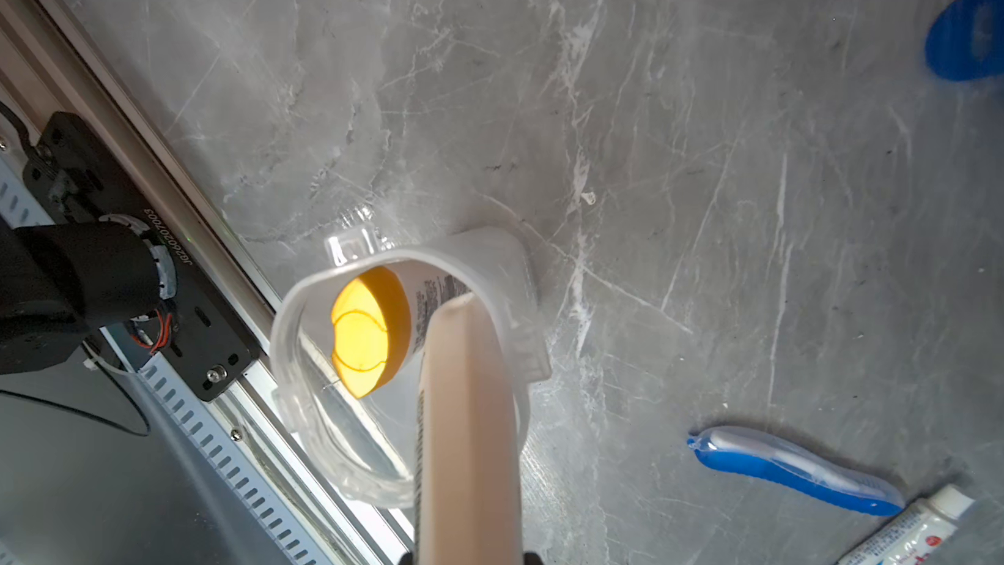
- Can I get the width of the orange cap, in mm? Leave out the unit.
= 26
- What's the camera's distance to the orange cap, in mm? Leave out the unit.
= 138
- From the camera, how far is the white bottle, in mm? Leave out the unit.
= 81
